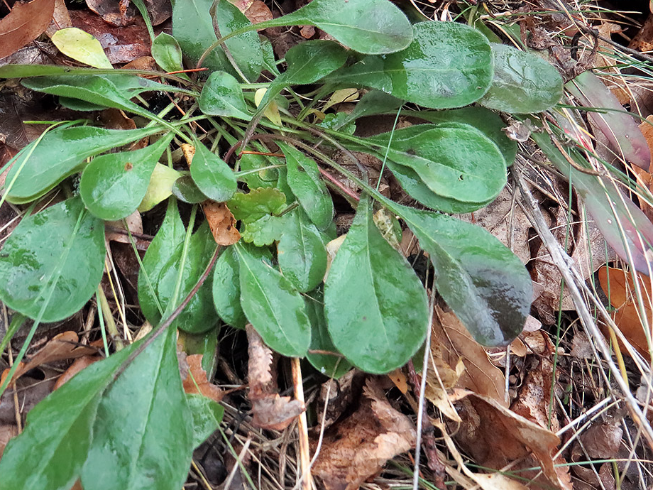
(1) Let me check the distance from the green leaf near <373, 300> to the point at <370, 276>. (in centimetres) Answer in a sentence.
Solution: Taking depth into account, the green leaf near <373, 300> and the point at <370, 276> are 1.0 centimetres apart.
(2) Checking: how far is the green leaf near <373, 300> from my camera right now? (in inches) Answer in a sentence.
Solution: The camera is separated from the green leaf near <373, 300> by 7.9 inches.
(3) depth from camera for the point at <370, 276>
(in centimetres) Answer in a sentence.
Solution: From the lens, the point at <370, 276> is about 20.6 centimetres away.
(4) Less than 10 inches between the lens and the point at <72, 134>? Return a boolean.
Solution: True
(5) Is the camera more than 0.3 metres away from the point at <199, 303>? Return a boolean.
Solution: False
